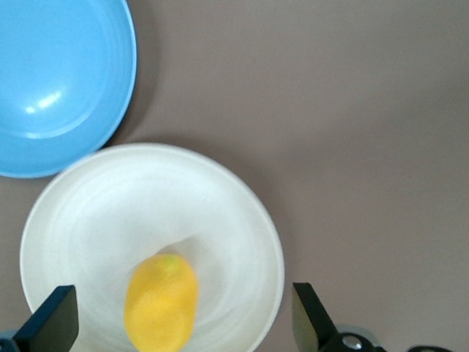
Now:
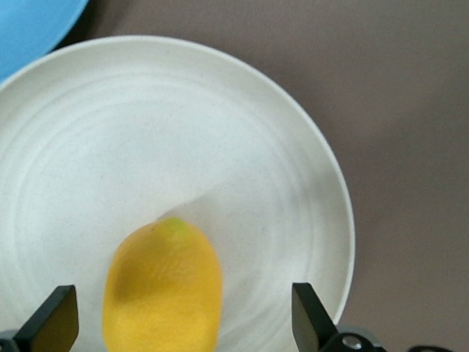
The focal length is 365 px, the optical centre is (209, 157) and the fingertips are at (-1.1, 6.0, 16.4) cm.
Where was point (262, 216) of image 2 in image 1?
[228, 251]
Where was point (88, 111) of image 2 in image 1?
[118, 181]
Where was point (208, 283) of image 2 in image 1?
[187, 297]
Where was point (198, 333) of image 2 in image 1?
[180, 326]
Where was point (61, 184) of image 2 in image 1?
[98, 225]
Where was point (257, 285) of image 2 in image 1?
[224, 295]
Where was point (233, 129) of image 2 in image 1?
[210, 197]
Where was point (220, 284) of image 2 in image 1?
[196, 296]
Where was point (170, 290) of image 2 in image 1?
[164, 300]
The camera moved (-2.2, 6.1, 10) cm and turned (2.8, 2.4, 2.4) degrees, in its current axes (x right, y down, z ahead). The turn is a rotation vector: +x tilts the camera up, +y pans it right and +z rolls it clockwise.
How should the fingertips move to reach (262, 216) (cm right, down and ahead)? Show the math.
In image 1: (228, 251)
Lens distortion: small
Without the rotation = (228, 251) rotated by (-2.8, -2.4, -2.4) degrees = (217, 270)
Parallax in y = 270 − 216 = 54 px
Pixels from centre = 270 − 157 = 113 px
Depth = (focal length × move down − pixels from centre × move ahead) / parallax = (365 × 6.1 − 113 × 10) / 54 = (2226.5 − 1130) / 54 = 1096.5 / 54 = 20.3 cm
Right of the camera = (x − centre x) × depth / focal length = (262 − 209) × 20.3 / 365 = 2.9 cm
Down from the camera = (y − centre y) × depth / focal length = (216 − 157) × 20.3 / 365 = 3.3 cm
Offset = (right, down, depth) − fingertips = (2.9, 3.3, 20.3) − (-1.1, 6.0, 16.4) = (4.0, -2.7, 3.9) cm
Would closing now pinch that exact spot? no
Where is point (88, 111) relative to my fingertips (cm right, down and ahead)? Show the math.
In image 1: (118, 181)
Lens distortion: small
Without the rotation = (118, 181) rotated by (-2.8, -2.4, -2.4) degrees = (103, 204)
Parallax in y = 204 − 111 = 93 px
Pixels from centre = 204 − 157 = 47 px
Depth = (focal length × move down − pixels from centre × move ahead) / parallax = (365 × 6.1 − 47 × 10) / 93 = (2226.5 − 470) / 93 = 1756.5 / 93 = 18.9 cm
Right of the camera = (x − centre x) × depth / focal length = (88 − 209) × 18.9 / 365 = -6.3 cm
Down from the camera = (y − centre y) × depth / focal length = (111 − 157) × 18.9 / 365 = -2.4 cm
Offset = (right, down, depth) − fingertips = (-6.3, -2.4, 18.9) − (-1.1, 6.0, 16.4) = (-5.2, -8.4, 2.5) cm
Would closing now pinch that exact spot? no
